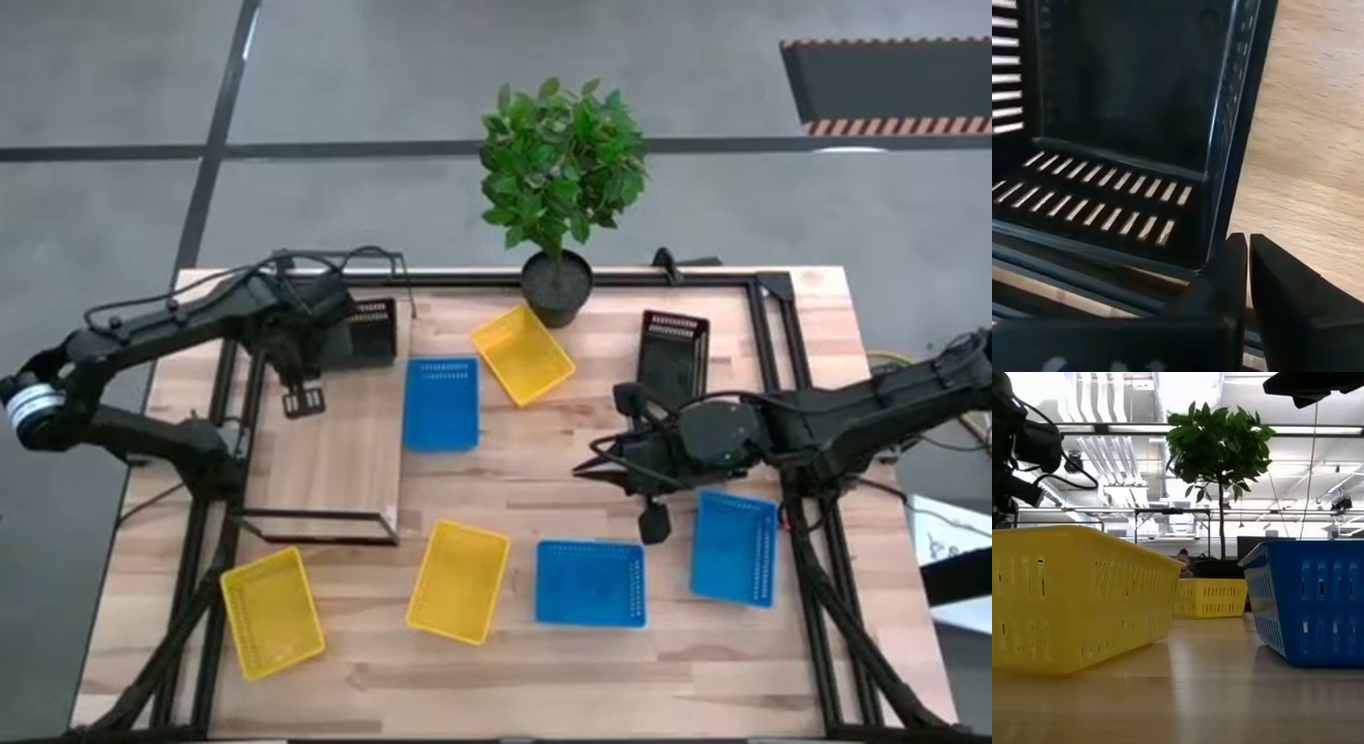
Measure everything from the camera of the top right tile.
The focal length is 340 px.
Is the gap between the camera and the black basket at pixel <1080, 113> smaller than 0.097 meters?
Nope

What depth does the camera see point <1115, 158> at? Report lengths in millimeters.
212 millimeters

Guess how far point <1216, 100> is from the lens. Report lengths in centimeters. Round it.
18 centimeters

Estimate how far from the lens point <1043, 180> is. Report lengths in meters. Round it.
0.20 meters

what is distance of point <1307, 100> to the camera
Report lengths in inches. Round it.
6 inches

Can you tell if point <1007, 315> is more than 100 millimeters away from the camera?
Yep

